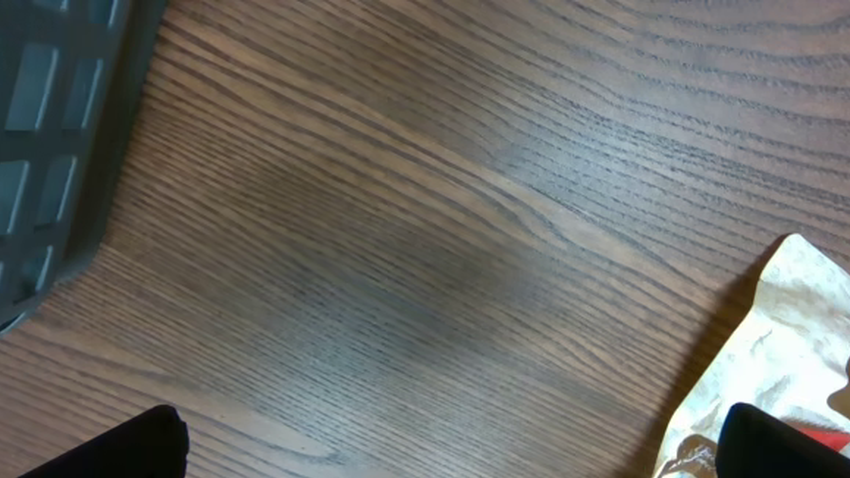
left or right from the gripper to the beige bag seen at column 808, row 364:
right
end effector approach offset of the beige bag seen at column 808, row 364:
83 mm
